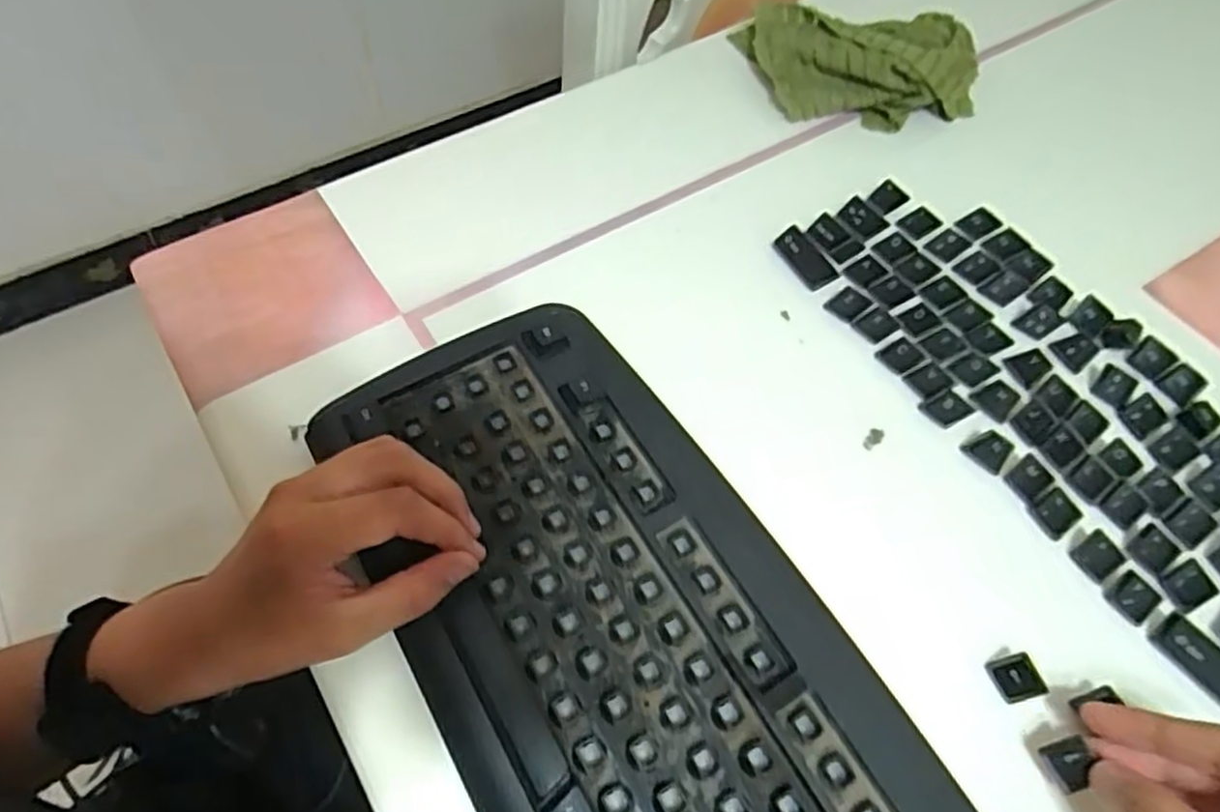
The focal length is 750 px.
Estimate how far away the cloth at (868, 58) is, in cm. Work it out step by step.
Endpoints: (729, 40), (978, 60)
Physical span ≈ 17.3 cm
Apparent span = √((978 - 729)² + (60 - 40)²) = 250 px
Distance = focal length × physical span / apparent span = 750 × 17.3 / 250 = 51.9 cm
